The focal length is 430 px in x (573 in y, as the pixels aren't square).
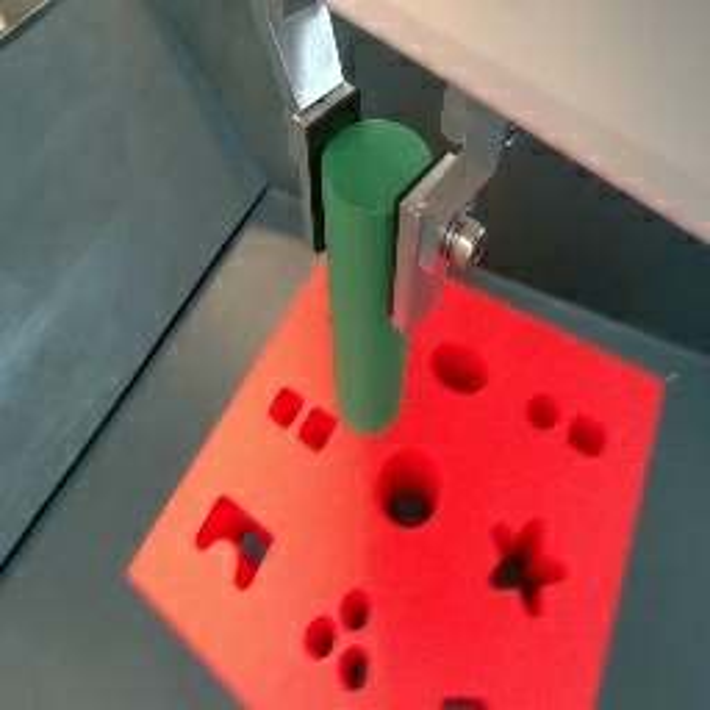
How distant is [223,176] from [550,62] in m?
0.402

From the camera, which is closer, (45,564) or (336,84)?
(336,84)

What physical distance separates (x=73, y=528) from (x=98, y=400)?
74 mm

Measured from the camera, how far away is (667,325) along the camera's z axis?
30.9 centimetres

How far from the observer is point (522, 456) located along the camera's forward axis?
0.242 m

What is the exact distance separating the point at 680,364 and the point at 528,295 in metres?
0.109

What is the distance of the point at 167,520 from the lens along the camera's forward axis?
253mm

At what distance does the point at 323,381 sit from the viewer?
0.280 metres

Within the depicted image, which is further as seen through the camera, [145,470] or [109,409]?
[109,409]

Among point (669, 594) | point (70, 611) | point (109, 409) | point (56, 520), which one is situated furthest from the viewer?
point (109, 409)

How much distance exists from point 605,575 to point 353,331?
0.164 meters

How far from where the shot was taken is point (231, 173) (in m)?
0.429

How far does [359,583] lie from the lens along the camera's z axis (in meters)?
0.224

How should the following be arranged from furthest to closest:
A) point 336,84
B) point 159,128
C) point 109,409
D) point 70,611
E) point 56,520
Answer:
point 159,128, point 109,409, point 56,520, point 70,611, point 336,84

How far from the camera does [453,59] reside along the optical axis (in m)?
0.076

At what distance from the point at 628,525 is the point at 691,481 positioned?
3.59 inches

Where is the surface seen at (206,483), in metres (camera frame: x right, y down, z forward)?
(-0.084, 0.058, 0.260)

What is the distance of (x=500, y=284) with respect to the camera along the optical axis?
1.170 ft

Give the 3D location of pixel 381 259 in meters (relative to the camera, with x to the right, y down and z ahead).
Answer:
(0.010, -0.021, 0.127)

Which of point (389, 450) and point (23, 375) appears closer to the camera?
point (389, 450)

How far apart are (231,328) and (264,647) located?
0.211m

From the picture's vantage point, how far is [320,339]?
11.61 inches

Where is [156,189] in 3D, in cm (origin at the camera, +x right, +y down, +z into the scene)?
(-17.3, -11.2, 39.0)
